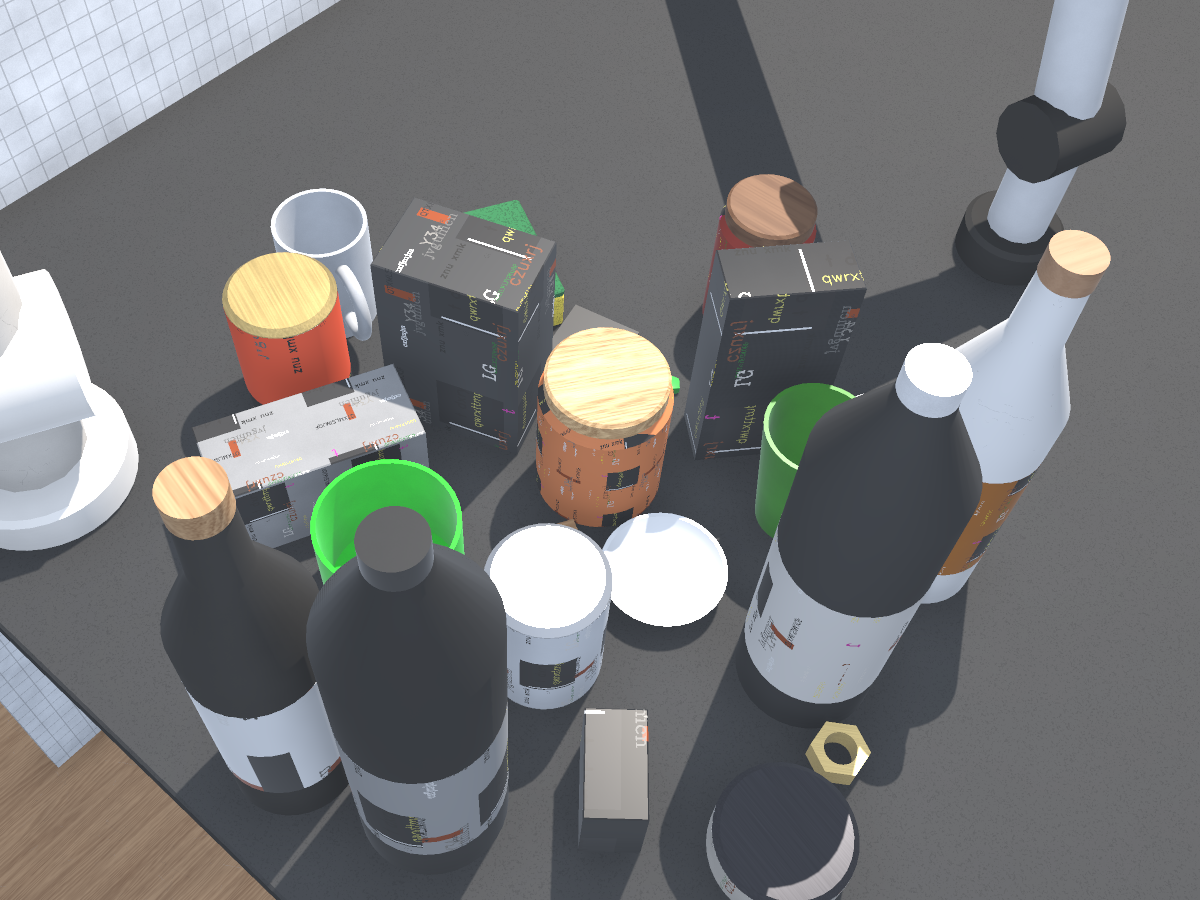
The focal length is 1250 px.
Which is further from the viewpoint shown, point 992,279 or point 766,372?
point 992,279

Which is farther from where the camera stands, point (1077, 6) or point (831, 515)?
point (1077, 6)

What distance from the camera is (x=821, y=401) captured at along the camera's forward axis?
2.672 feet

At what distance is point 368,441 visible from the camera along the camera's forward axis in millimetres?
795

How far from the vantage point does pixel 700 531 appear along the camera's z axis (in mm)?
836

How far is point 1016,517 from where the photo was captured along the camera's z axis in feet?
2.88

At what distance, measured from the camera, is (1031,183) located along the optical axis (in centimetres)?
93.5

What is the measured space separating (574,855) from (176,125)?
27.35 inches

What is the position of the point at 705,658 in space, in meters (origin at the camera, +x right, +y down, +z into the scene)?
(0.068, 0.135, 0.805)

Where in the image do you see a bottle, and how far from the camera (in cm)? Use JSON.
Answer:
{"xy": [245, 645], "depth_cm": 56.7}

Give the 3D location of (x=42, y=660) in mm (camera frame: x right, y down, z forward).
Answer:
(-348, 131, 778)

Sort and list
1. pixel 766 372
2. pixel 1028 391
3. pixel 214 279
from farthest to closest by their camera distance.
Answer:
pixel 214 279 > pixel 766 372 > pixel 1028 391

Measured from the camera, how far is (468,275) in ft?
2.53

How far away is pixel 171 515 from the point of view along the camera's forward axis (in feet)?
1.63

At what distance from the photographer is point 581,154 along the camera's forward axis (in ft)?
3.48

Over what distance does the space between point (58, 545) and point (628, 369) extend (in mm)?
392

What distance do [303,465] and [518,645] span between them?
0.619ft

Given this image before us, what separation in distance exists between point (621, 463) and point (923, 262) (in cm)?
37.4
